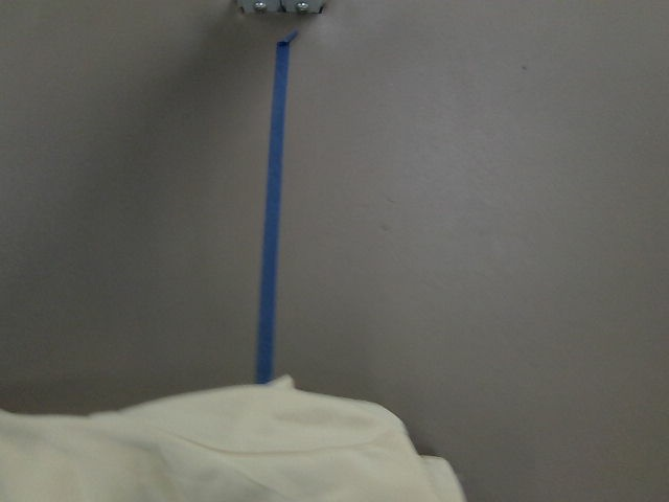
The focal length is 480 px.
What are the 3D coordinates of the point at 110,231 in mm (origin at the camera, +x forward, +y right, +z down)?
(312, -145, -12)

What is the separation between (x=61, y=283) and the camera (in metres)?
0.298

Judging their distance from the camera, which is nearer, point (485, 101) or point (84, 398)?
point (84, 398)

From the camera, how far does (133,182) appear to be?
326 millimetres

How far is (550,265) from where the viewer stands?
306 millimetres

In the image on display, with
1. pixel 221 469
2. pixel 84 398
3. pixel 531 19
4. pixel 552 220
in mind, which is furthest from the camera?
pixel 531 19

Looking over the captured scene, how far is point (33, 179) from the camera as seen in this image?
0.326 meters

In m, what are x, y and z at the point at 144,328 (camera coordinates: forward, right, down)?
(0.287, -0.114, 0.047)

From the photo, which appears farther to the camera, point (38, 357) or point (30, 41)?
point (30, 41)

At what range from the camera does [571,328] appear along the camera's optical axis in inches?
11.44

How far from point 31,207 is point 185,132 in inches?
4.39

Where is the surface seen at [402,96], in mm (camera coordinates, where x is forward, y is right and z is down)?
(357, 49, -113)

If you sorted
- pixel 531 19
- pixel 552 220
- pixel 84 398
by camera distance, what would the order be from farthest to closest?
1. pixel 531 19
2. pixel 552 220
3. pixel 84 398

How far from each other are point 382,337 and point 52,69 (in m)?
0.314

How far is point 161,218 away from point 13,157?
11.8 cm

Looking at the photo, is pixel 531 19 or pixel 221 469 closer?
pixel 221 469

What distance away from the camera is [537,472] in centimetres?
26.0

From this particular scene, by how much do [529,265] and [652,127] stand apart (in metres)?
0.152

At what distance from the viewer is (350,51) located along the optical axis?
0.373 meters

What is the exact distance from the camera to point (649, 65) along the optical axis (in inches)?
14.67

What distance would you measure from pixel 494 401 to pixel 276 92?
256mm

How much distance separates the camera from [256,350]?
284mm

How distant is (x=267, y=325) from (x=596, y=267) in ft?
0.689
